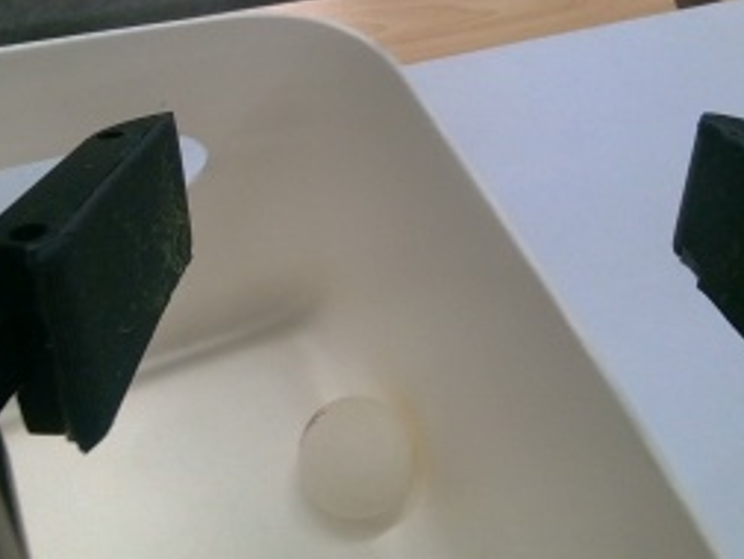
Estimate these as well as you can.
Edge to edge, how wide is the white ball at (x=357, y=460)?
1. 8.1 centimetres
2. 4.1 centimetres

2

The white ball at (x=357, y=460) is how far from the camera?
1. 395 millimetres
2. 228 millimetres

2

